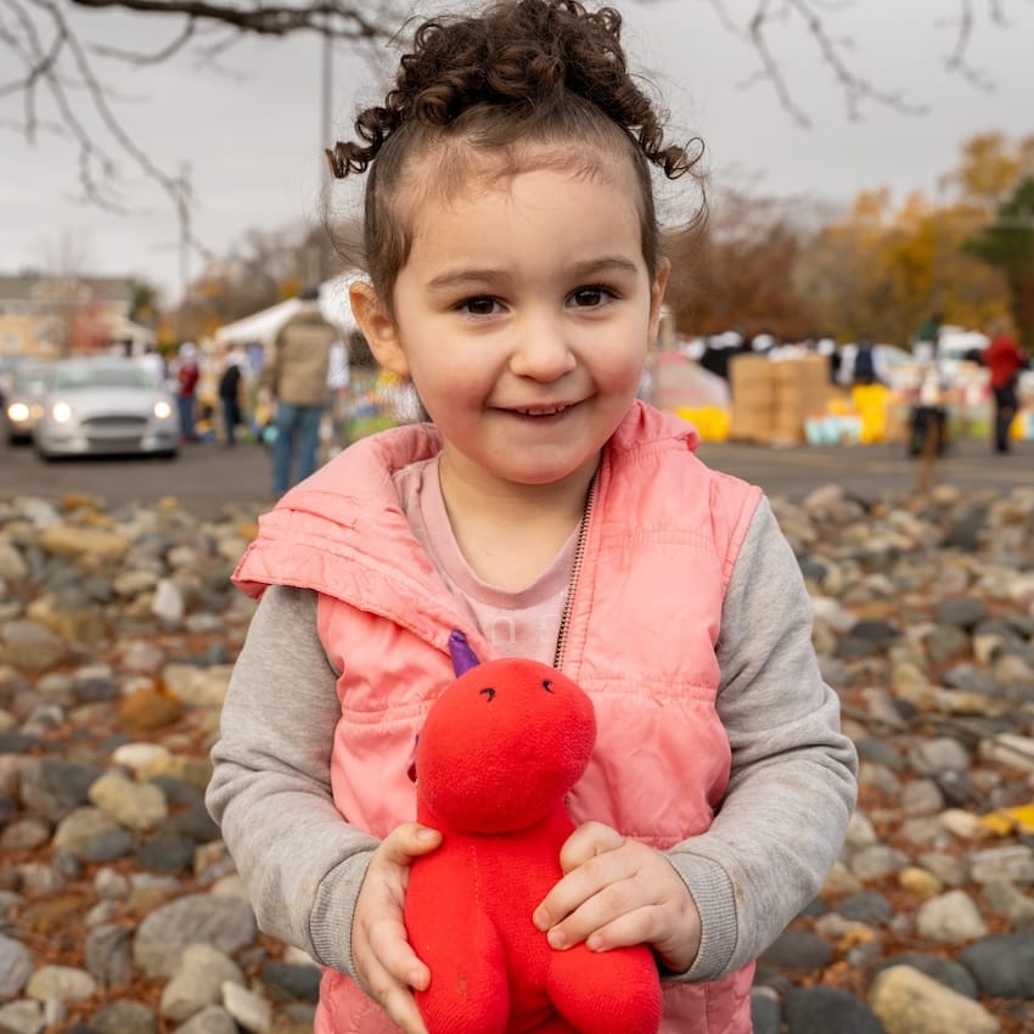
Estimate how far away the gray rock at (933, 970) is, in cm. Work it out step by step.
Endpoints: (881, 963), (978, 993)
Actual size ≈ 19.4 cm
Size in pixels = √((978 − 881)² + (993 − 963)²) = 102 px
Focal length ≈ 1250 px
Depth = focal length × actual size ÷ size in pixels = 1250 × 19.4 ÷ 102 = 237.7 cm
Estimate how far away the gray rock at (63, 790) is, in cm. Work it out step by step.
Endpoints: (19, 779), (96, 779)
Actual size ≈ 19.5 cm
Size in pixels = 96 − 19 = 77 px
Depth = focal length × actual size ÷ size in pixels = 1250 × 19.5 ÷ 77 = 316.6 cm
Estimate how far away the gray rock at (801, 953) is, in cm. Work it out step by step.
Endpoints: (767, 949), (833, 959)
Actual size ≈ 13.1 cm
Size in pixels = √((833 − 767)² + (959 − 949)²) = 67 px
Depth = focal length × actual size ÷ size in pixels = 1250 × 13.1 ÷ 67 = 244.4 cm
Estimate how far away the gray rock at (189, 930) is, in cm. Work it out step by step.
Endpoints: (133, 954), (252, 913)
Actual size ≈ 25.5 cm
Size in pixels = √((252 − 133)² + (954 − 913)²) = 126 px
Depth = focal length × actual size ÷ size in pixels = 1250 × 25.5 ÷ 126 = 253.0 cm
